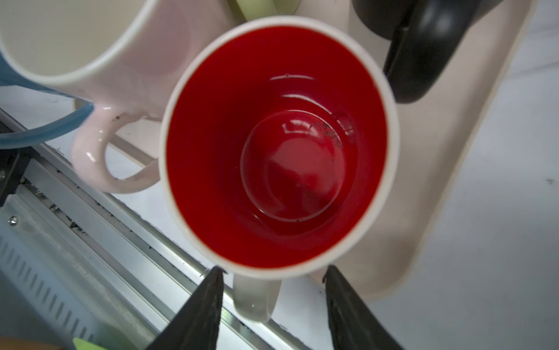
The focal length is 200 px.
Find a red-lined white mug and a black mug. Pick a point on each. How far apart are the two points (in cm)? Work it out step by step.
Red-lined white mug: pixel (280, 131), depth ≈ 13.2 cm
Black mug: pixel (426, 27), depth ≈ 5.8 cm
Gap across the image ≈ 4.4 cm
Depth gap = 13.2 - 5.8 = 7.4 cm
Total distance = √(gap across the image² + depth gap²) = √(4.4² + 7.4²) = 8.6 cm
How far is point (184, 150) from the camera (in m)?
0.09
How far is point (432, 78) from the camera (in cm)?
6.6
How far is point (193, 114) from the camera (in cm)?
8.6
